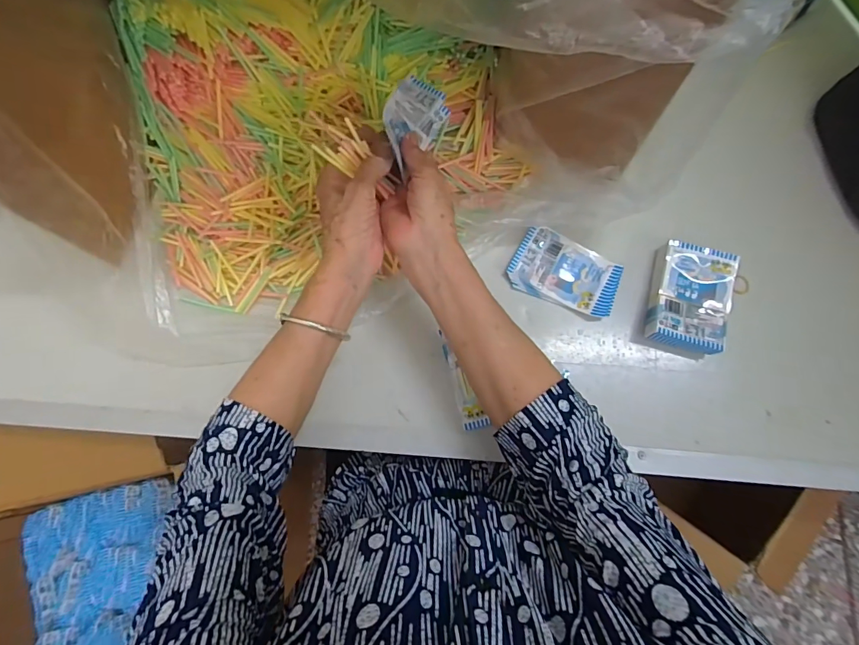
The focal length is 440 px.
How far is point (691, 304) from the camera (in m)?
0.43
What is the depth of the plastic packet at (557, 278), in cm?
47.4
